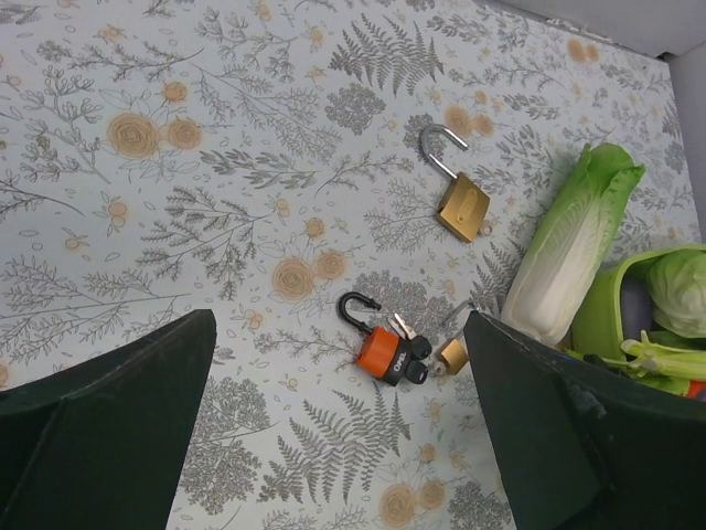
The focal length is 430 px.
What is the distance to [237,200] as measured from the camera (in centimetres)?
38.9

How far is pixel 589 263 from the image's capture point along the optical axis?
46.9 centimetres

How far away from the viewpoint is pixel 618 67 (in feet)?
2.262

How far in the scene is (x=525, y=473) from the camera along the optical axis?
0.102 metres

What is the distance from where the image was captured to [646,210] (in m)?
0.662

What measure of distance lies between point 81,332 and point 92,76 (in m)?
0.209

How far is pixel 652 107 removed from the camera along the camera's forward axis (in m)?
0.714

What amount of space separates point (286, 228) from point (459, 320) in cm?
21.5

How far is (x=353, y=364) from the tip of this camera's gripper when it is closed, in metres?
0.273

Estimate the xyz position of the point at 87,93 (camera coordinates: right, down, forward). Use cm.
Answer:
(-21.0, -14.4, 35.0)

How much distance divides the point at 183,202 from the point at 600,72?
2.173 feet

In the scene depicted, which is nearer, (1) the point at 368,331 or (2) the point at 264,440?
(2) the point at 264,440

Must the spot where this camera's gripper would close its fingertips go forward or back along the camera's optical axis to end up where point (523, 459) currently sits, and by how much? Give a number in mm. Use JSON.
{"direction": "back", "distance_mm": 45}

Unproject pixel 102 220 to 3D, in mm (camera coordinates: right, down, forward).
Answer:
(-192, -39, 340)

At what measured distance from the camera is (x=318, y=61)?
1.470ft

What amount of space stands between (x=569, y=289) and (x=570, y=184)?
0.515ft

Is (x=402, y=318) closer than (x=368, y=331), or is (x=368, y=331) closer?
(x=368, y=331)

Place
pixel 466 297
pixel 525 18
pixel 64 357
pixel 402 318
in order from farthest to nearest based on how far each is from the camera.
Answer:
pixel 525 18
pixel 466 297
pixel 402 318
pixel 64 357

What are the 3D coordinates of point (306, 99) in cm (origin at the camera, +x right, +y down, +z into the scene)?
(-3.9, -17.0, 43.5)

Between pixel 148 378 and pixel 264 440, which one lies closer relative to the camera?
pixel 148 378

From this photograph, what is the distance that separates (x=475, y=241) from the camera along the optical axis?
502mm

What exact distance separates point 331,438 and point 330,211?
0.214 m

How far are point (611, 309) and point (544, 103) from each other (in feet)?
0.988

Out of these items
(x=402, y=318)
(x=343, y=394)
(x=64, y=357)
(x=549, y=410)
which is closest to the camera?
(x=549, y=410)

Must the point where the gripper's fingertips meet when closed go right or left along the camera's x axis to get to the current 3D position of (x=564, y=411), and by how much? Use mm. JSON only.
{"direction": "right", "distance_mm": 45}

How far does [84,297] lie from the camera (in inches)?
12.86

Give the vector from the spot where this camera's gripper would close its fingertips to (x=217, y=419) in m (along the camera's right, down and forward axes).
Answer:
(-0.102, 0.105, 0.204)
